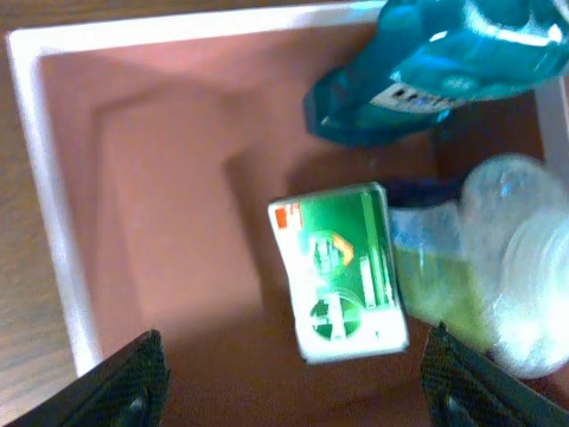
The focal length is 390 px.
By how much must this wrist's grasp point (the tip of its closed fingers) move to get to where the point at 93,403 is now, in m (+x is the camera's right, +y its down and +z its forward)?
(-0.034, -0.002, -0.031)

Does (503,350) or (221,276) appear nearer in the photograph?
(503,350)

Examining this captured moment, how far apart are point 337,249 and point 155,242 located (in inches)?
3.80

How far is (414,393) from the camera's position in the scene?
22.5 centimetres

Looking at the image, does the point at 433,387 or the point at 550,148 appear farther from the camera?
the point at 550,148

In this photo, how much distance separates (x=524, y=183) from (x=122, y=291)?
0.19 m

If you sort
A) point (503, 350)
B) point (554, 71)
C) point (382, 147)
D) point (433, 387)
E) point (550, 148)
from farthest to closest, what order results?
1. point (382, 147)
2. point (550, 148)
3. point (503, 350)
4. point (554, 71)
5. point (433, 387)

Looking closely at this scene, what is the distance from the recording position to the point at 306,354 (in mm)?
196

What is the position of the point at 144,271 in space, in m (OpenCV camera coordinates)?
(-0.075, 0.031, 0.207)

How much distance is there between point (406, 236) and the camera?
181 mm

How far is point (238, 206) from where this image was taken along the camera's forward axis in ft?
0.71

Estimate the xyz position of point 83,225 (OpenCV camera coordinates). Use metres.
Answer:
(-0.104, 0.006, 0.202)

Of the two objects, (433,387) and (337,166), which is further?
(337,166)

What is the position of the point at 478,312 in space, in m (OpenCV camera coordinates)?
(0.073, 0.037, 0.141)

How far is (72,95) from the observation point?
0.20 meters

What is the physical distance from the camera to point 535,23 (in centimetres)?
10.1

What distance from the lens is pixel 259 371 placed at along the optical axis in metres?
0.22

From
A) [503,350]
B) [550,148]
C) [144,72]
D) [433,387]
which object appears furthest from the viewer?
[144,72]

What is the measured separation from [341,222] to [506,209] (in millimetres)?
80

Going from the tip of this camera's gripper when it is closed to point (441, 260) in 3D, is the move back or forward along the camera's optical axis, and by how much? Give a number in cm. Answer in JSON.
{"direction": "forward", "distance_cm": 6.1}

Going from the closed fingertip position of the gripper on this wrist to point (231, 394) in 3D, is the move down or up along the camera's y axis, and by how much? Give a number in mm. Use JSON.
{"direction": "down", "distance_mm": 67}

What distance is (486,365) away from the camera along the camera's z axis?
71mm

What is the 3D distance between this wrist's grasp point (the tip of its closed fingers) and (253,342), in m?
0.13

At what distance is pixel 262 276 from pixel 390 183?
95mm

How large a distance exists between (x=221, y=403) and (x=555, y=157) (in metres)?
0.21

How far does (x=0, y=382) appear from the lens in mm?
194

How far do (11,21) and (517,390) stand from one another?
9.99 inches
